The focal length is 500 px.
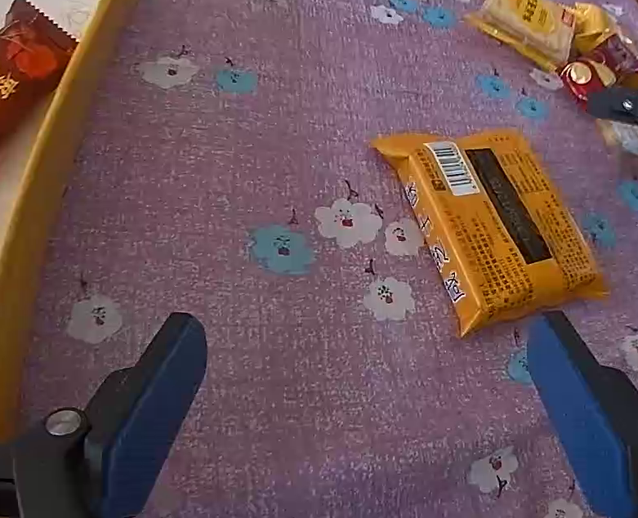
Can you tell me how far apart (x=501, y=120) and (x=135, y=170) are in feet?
0.609

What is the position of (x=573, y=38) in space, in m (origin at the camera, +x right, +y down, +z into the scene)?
(0.175, -0.149, 0.292)

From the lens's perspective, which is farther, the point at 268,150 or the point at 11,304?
the point at 268,150

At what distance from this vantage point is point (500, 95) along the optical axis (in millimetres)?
261

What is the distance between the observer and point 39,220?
0.139m

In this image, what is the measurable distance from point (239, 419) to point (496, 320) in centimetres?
10.0

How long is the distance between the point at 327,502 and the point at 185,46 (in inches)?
7.98

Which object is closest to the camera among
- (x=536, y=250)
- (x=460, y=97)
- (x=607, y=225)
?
(x=536, y=250)

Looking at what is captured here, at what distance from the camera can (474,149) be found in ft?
0.680

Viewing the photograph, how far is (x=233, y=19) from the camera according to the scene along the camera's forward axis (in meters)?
0.239

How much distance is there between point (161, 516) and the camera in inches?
4.97

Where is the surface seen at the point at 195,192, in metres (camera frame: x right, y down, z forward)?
(-0.047, -0.024, 0.185)

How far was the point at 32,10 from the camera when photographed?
169 mm

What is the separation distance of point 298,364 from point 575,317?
0.121 meters

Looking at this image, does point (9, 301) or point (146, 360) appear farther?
point (9, 301)

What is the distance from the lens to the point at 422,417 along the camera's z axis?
0.161 m

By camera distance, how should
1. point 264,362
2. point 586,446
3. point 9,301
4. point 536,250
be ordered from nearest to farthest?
point 586,446
point 9,301
point 264,362
point 536,250

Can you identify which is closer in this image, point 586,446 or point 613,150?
point 586,446

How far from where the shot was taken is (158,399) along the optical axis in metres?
0.091

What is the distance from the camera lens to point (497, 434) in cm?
16.2

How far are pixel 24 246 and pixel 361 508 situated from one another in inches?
4.88

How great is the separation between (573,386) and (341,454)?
0.269 feet

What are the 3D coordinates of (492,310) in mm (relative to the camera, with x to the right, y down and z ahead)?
(61, 19, 172)
